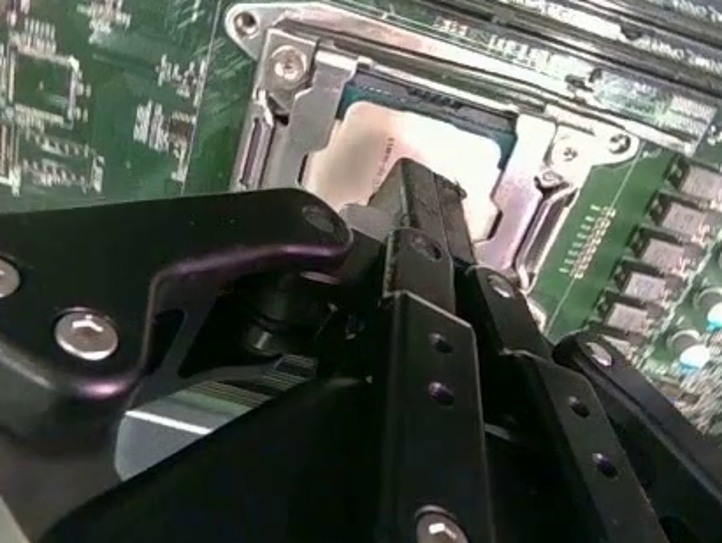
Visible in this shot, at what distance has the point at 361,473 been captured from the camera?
0.241 ft

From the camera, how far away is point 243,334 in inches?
4.20

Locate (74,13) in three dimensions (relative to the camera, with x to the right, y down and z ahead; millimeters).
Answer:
(-68, -61, 162)

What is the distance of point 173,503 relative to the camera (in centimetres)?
6.3

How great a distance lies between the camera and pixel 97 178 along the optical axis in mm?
184

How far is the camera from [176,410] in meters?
0.217

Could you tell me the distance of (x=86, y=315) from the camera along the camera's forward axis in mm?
73

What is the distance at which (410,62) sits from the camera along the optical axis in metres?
0.160

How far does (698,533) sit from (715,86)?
4.25 inches

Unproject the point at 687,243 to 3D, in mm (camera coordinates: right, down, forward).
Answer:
(87, -8, 183)

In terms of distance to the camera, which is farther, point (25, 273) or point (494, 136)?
point (494, 136)

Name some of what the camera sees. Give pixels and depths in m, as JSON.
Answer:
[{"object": "cpu", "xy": [376, 148], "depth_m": 0.167}, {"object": "socket", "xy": [281, 67], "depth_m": 0.160}]

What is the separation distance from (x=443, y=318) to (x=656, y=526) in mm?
36

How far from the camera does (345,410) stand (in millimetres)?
83

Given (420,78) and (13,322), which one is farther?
(420,78)

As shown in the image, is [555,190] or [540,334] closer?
[540,334]

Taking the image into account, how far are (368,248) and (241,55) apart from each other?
6.9 cm

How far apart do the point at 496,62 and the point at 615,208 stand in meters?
0.051
